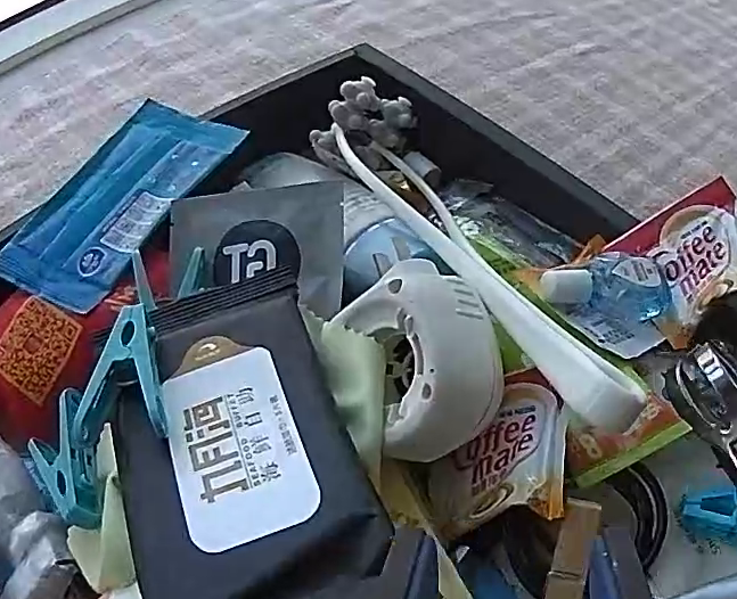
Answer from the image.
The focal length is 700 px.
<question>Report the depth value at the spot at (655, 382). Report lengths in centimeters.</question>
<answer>About 25.5cm</answer>
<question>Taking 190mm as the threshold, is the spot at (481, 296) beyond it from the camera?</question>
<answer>Yes</answer>
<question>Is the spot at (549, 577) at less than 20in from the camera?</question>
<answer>Yes</answer>
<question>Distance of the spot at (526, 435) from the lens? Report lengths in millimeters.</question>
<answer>About 229mm</answer>
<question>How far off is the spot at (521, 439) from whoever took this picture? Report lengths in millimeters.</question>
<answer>About 230mm</answer>
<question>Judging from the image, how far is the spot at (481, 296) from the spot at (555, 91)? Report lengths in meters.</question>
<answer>About 0.258m</answer>
